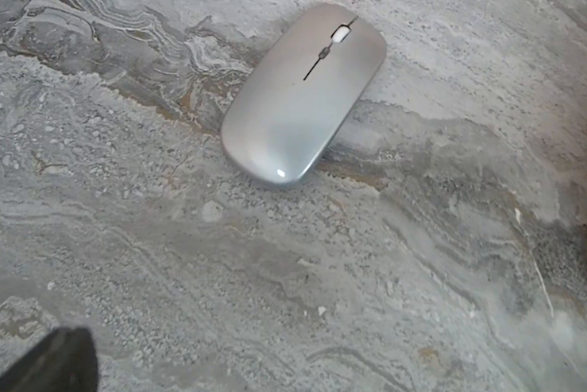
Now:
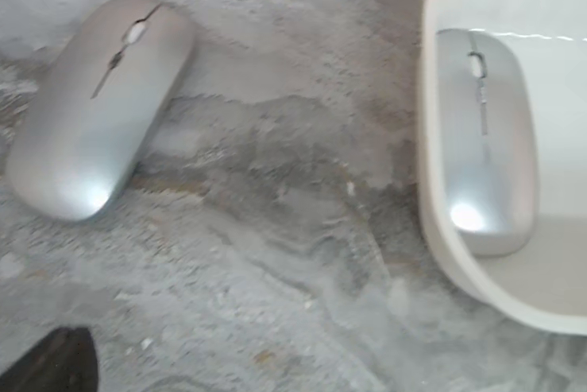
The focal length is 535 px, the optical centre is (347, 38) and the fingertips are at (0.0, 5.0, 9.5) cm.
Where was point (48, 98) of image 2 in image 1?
[261, 78]
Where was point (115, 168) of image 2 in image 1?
[314, 148]
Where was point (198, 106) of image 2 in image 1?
[380, 111]
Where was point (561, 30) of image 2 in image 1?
out of view
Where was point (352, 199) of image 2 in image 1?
[519, 225]
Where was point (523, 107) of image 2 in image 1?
out of view
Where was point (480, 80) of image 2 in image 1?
out of view
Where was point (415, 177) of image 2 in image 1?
[586, 218]
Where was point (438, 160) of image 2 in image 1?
out of view
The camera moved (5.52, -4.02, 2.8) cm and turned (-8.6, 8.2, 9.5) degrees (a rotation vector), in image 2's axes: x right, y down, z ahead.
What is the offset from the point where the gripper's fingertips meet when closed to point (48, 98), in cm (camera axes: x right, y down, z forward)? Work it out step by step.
Match in image 1: (261, 78)
Lens distortion: small
With the camera's turn undone = (261, 78) rotated by (8.6, -8.2, -9.5) degrees = (182, 18)
Parallax in x = 182 - 48 = 134 px
Pixels from centre = 182 - 347 = -165 px
Depth = (focal length * move right - pixels from centre * move ahead) / parallax = (535 * 5.52 - (-165) * 2.8) / 134 = (2953.2 - (-462)) / 134 = 3415.2 / 134 = 25.5 cm
Right of the camera = (x - centre x) * depth / focal length = (48 - 347) * 25.5 / 535 = -14.3 cm
Down from the camera = (y - centre y) * depth / focal length = (98 - 38) * 25.5 / 535 = 2.9 cm
Offset = (right, down, depth) - fingertips = (-14.3, 2.9, 25.5) - (0.0, 5.0, 9.5) = (-14.3, -2.1, 16.0) cm
Between the fingers? no
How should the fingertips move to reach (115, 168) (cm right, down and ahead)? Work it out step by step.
Match in image 1: (314, 148)
Lens distortion: small
With the camera's turn undone = (314, 148) rotated by (8.6, -8.2, -9.5) degrees = (250, 78)
Parallax in x = 250 - 115 = 135 px
Pixels from centre = 250 - 347 = -97 px
Depth = (focal length * move right - pixels from centre * move ahead) / parallax = (535 * 5.52 - (-97) * 2.8) / 135 = (2953.2 - (-271.6)) / 135 = 3224.8 / 135 = 23.9 cm
Right of the camera ≈ -10.4 cm
Down from the camera ≈ 5.4 cm
Offset = (right, down, depth) - fingertips = (-10.4, 5.4, 23.9) - (0.0, 5.0, 9.5) = (-10.4, 0.4, 14.4) cm
Between the fingers? no
